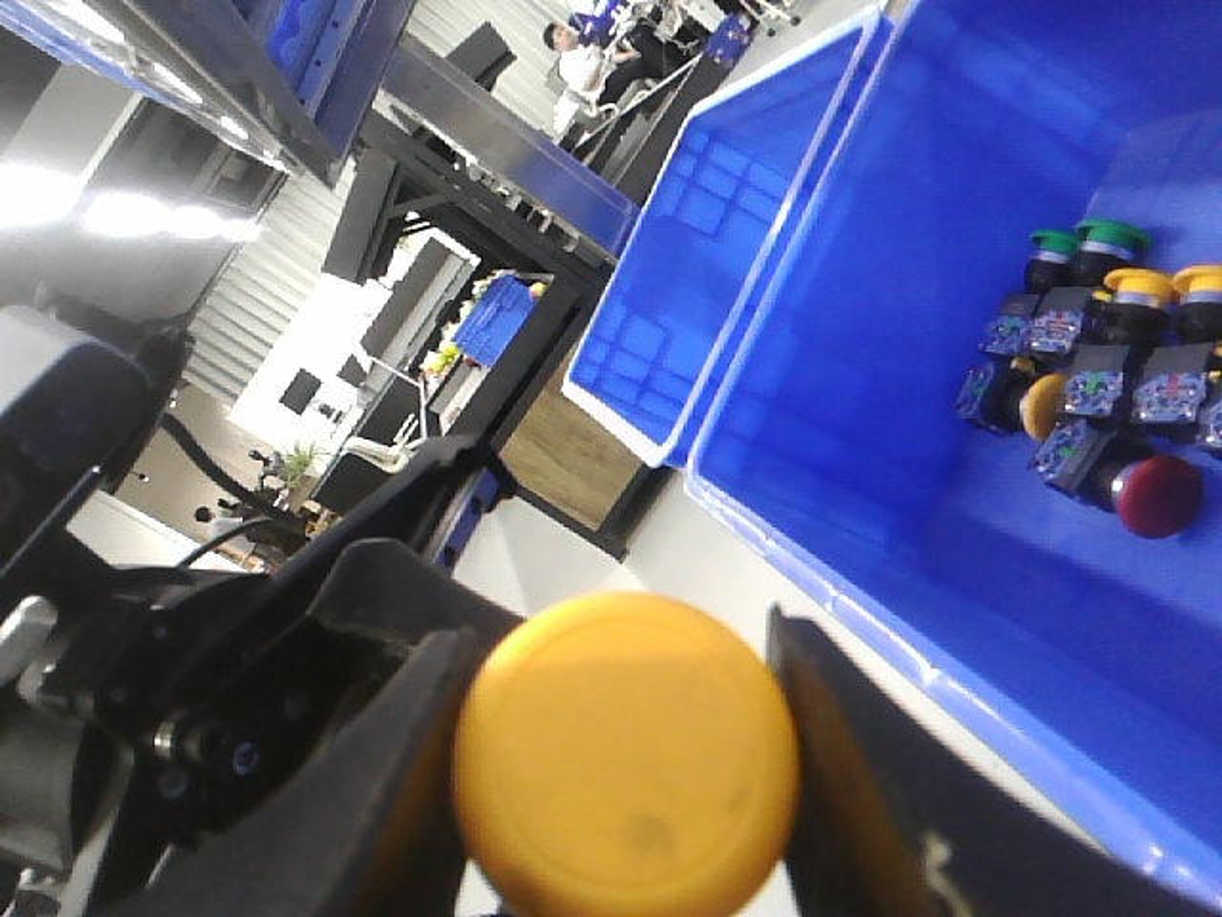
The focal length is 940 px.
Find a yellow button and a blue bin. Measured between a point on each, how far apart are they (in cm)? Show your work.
Yellow button: at (625, 749), depth: about 10.3 cm
Blue bin: at (753, 151), depth: about 95.5 cm
Difference across the image: about 35.5 cm
Depth difference = 95.5 - 10.3 = 85.2 cm
Distance = sqrt(difference across the image^2 + depth difference^2) = sqrt(35.5^2 + 85.2^2) = 92.3 cm
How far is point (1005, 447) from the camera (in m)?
0.553
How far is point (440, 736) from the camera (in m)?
0.090
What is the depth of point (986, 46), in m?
0.545
